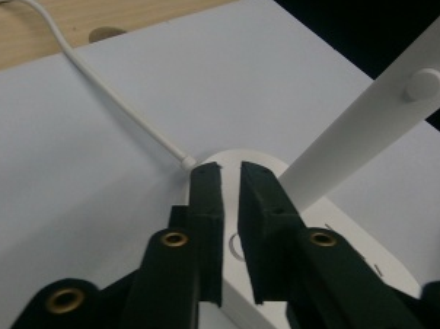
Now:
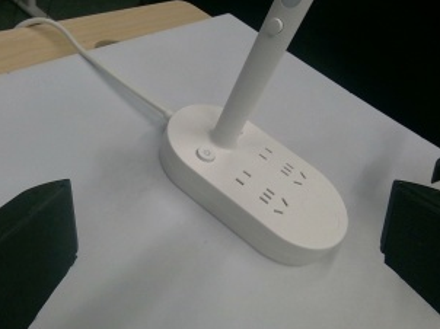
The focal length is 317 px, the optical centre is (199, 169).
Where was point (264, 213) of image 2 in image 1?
out of view
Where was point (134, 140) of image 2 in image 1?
[135, 203]
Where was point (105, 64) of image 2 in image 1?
[99, 73]
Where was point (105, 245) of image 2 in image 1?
out of view
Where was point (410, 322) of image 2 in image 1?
out of view
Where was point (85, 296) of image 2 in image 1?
out of view
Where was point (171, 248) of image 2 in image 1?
out of view
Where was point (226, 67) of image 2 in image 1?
[263, 75]
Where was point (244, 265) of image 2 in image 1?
out of view
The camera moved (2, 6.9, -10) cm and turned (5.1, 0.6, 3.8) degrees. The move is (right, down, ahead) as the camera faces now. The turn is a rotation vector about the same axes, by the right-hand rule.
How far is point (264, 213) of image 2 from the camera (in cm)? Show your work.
Same point in image 1: out of view, so can't triangulate
Depth by eye ≈ 24.5 cm
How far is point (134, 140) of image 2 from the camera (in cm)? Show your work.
Same point in image 1: (135, 203)
Lens distortion: small
Without the rotation = (135, 203) rotated by (-5.1, -0.6, -3.8) degrees = (134, 236)
Disparity in y = 236 − 140 = 96 px
Pixels from centre = 236 − 169 = 67 px
Depth = (focal length × move down − pixels from centre × move ahead) / disparity = (317 × 6.9 − 67 × (-10)) / 96 = (2187.3 − (-670)) / 96 = 2857.3 / 96 = 29.8 cm
